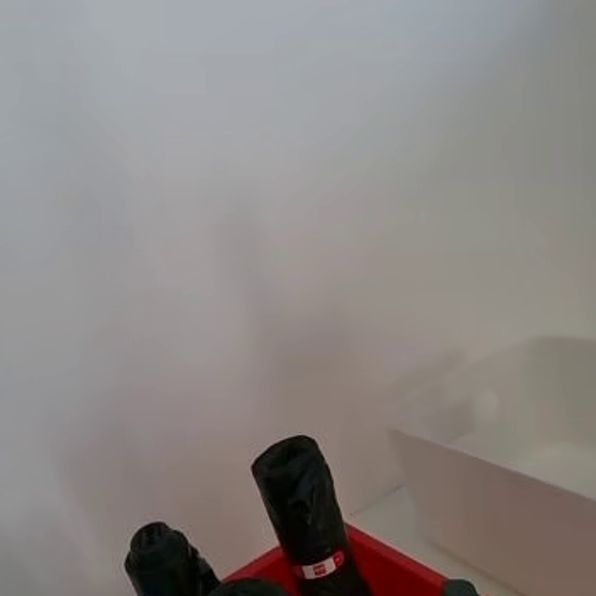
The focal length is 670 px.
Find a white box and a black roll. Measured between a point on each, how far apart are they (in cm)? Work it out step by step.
White box: at (520, 454), depth: about 61.6 cm
Black roll: at (292, 471), depth: about 39.2 cm
Difference in the image plane: about 21.6 cm
Depth difference = 61.6 - 39.2 = 22.4 cm
Total distance = sqrt(difference in the image plane^2 + depth difference^2) = sqrt(21.6^2 + 22.4^2) = 31.1 cm
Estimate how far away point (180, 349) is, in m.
0.522
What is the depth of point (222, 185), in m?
0.517
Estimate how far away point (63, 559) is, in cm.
50.2
